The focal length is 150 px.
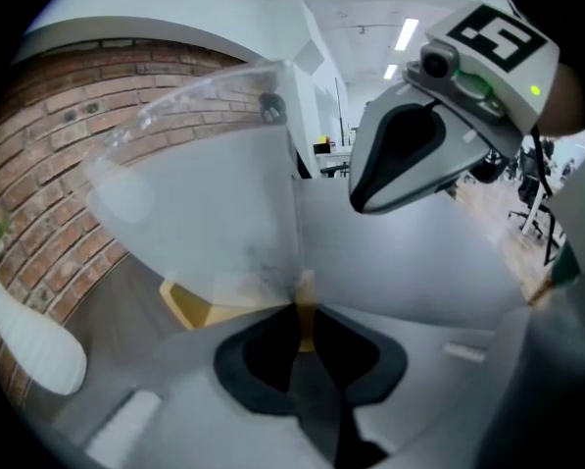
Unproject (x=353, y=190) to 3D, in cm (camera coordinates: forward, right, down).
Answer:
(10.8, 4.8, -3.4)

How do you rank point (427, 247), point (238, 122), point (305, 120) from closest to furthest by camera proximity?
point (427, 247) → point (238, 122) → point (305, 120)

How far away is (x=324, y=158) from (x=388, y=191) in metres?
1.260

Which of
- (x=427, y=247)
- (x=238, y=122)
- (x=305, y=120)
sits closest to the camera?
(x=427, y=247)

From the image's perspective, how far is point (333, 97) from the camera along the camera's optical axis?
165.9 centimetres

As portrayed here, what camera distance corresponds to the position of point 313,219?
0.270 meters

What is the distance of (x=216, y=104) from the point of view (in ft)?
1.648

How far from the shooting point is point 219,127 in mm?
552

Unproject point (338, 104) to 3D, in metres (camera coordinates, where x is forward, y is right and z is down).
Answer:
(1.669, 0.655, -1.888)

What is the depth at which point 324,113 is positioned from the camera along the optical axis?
62.53 inches

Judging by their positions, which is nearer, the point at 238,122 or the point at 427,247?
the point at 427,247

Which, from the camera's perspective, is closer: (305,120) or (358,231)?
(358,231)

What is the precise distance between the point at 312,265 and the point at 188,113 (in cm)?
70.9

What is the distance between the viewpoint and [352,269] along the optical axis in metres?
0.163

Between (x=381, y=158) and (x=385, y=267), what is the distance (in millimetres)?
119

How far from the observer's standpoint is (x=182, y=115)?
0.395 metres

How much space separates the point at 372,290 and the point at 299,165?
65.6cm

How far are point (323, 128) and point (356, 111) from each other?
0.832m

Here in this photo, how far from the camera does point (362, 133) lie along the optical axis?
0.105 meters

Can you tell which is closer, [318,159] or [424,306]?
[424,306]

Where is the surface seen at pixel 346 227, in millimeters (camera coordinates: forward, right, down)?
(231, 87, -12)

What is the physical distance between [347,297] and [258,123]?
1.018 m

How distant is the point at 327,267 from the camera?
0.569 feet
